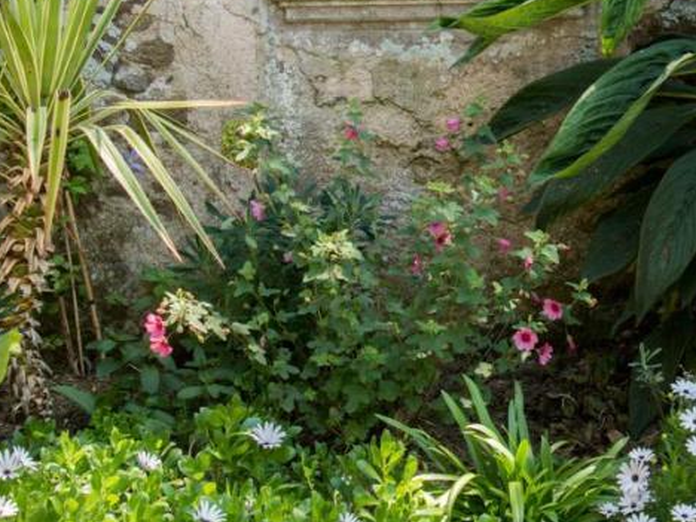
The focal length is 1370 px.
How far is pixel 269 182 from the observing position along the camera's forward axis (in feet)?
11.9

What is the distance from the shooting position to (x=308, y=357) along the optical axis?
11.1ft

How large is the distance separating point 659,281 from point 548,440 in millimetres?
483

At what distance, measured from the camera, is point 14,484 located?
109 inches

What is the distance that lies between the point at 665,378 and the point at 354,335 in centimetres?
81

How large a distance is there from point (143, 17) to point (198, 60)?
0.21 m

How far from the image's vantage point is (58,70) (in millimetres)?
3495

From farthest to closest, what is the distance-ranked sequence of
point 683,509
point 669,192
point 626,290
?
point 626,290
point 669,192
point 683,509

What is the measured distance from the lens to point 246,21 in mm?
4015

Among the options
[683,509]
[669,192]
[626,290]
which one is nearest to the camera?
[683,509]

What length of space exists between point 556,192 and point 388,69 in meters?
0.71

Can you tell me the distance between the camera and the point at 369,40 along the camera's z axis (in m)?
3.97

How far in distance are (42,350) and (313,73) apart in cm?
109

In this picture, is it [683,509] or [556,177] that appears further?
[556,177]

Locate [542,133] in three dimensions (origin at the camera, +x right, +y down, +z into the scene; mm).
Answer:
(569, -375, 3976)

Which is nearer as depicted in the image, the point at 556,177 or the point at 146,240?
the point at 556,177

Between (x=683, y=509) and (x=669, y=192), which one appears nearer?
(x=683, y=509)

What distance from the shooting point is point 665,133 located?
3457 millimetres

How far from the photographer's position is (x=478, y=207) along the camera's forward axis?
3.41 meters

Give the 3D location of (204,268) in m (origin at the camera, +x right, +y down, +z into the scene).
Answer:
(-0.36, 0.02, 3.54)

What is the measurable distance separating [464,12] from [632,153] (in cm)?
68

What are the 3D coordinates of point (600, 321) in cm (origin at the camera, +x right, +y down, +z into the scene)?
(71, 17, 382)

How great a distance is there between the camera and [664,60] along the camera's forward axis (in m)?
3.44
